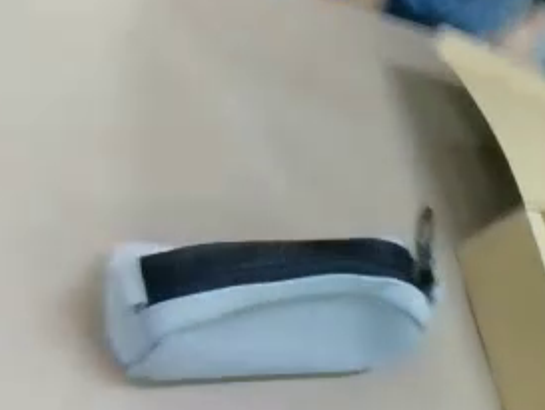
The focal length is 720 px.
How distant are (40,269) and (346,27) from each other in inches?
16.04

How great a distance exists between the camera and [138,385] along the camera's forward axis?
0.408 metres

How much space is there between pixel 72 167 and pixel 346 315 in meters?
0.196

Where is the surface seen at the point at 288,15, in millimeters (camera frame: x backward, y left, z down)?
(-651, -10, -174)

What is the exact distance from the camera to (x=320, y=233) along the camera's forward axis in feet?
1.793

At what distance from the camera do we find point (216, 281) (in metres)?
0.373

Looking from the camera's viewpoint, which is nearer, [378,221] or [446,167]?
[378,221]

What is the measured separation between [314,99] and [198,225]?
7.28 inches

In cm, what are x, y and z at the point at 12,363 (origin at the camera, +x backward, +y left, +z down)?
(-37.3, 14.4, 8.1)

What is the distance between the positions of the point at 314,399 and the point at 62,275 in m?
0.184

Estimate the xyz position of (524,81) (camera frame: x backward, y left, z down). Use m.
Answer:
(-0.745, -0.267, -0.139)

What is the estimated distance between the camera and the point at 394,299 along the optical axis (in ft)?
1.438

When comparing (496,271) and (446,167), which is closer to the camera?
(496,271)

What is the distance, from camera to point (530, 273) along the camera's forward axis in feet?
1.828

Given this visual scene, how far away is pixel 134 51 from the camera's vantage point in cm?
52.7

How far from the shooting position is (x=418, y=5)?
2.788 ft

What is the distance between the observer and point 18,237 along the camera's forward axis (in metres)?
0.410

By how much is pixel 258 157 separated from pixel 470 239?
0.204 meters

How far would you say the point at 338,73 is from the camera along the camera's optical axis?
652 millimetres

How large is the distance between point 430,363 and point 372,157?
0.606ft
